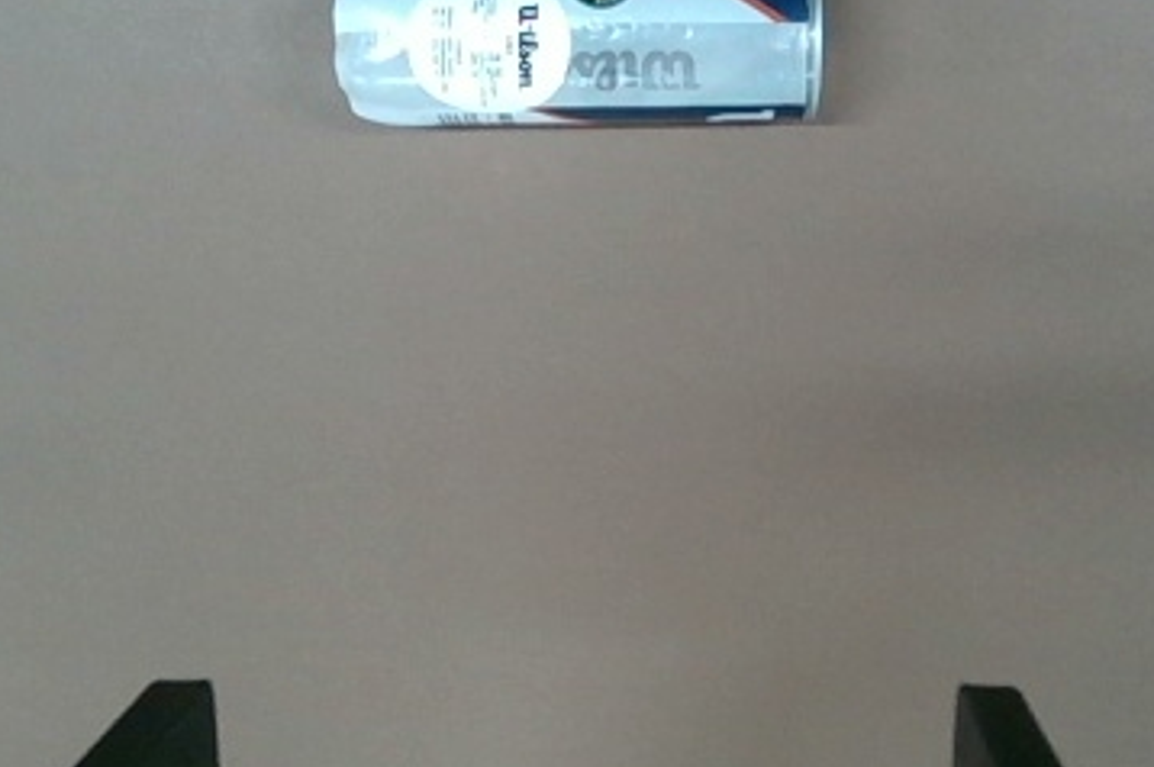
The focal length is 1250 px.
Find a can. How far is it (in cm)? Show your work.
Pixel: (443, 40)
Endpoints: (336, 44), (819, 36)
Size in the image = √((819 − 336)² + (44 − 36)²) = 483 px
True size ≈ 20.7 cm
Distance from the camera = focal length × true size / size in the image = 1250 × 20.7 / 483 = 53.6 cm
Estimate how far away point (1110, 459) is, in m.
0.629
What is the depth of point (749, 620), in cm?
64.5
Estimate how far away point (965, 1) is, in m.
0.597
